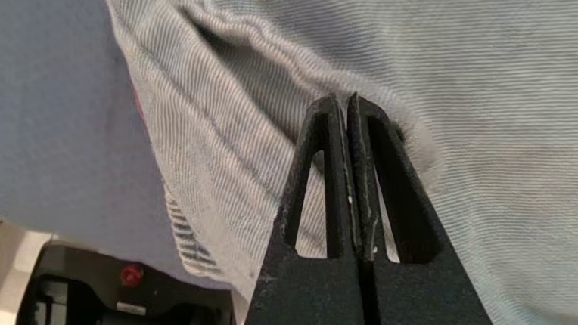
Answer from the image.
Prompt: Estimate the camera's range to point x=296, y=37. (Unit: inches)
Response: 7.2 in

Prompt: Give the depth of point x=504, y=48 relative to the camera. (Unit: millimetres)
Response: 180 mm

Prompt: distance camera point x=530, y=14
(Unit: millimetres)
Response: 179 mm

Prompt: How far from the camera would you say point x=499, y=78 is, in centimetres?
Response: 18.1 cm

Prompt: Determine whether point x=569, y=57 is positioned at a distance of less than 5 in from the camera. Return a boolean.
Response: false

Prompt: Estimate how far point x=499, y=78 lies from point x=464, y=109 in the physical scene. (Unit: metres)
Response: 0.018 m

